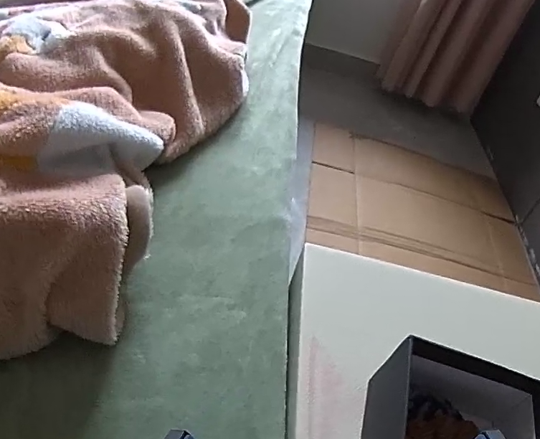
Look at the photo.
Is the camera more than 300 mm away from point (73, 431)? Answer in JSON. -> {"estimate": false}
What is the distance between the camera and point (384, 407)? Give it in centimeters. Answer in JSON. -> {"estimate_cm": 21.5}
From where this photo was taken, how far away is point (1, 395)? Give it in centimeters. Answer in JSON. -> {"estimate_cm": 20.5}
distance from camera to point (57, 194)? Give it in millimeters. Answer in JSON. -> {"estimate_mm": 223}
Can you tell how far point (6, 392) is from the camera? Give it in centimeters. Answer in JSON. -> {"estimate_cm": 20.8}
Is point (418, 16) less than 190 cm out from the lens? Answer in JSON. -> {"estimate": true}
